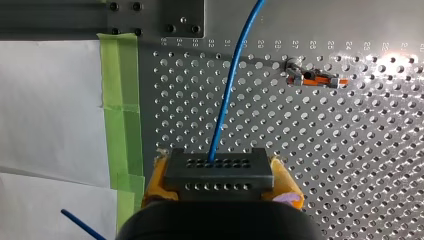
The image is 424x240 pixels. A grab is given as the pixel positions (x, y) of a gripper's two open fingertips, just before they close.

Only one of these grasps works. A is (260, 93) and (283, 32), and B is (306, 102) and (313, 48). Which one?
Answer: B

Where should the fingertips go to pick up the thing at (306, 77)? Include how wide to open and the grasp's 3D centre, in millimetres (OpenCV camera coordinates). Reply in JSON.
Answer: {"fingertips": [[305, 95], [314, 55]], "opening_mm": 31, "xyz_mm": [76, -41, 237]}

